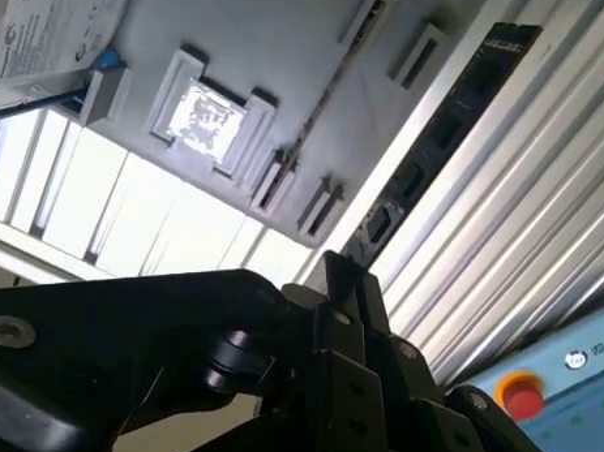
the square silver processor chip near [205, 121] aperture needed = 38 mm.
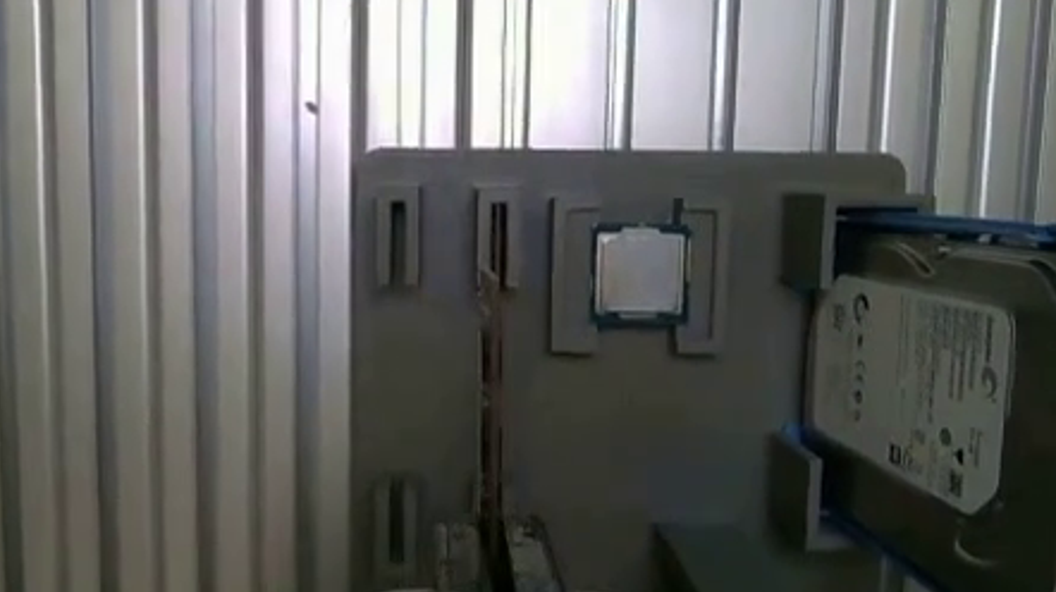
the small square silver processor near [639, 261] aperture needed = 33 mm.
